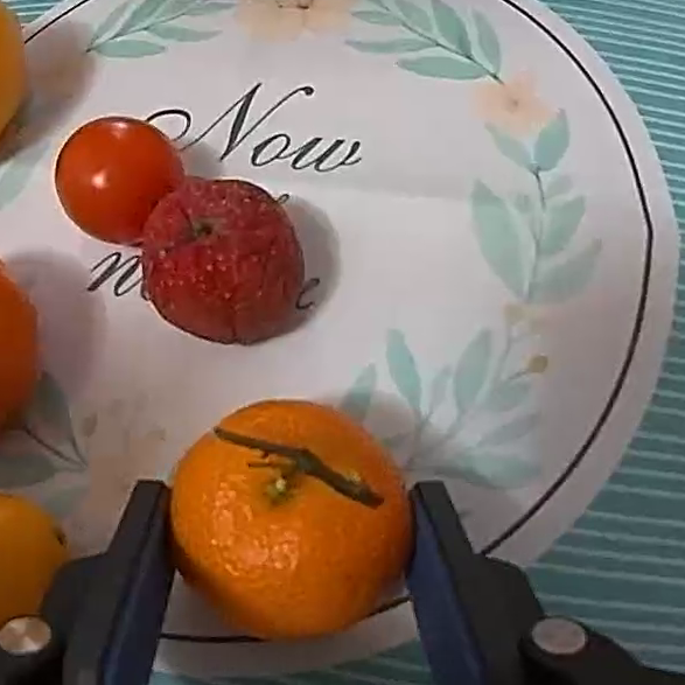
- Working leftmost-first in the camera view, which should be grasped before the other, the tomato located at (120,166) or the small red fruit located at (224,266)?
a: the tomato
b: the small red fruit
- a
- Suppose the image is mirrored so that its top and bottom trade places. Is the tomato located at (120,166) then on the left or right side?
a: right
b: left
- b
